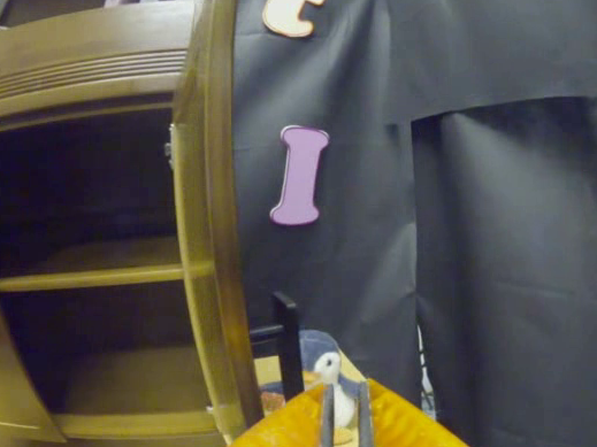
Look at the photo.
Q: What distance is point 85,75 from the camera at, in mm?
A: about 338 mm
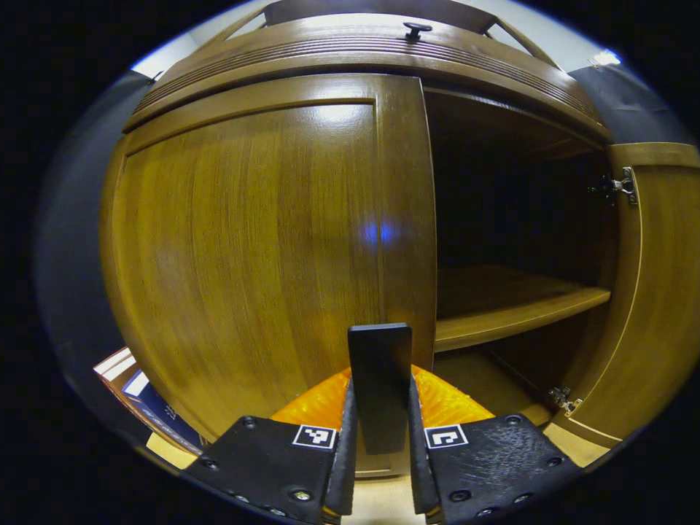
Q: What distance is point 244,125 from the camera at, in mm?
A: about 110 mm
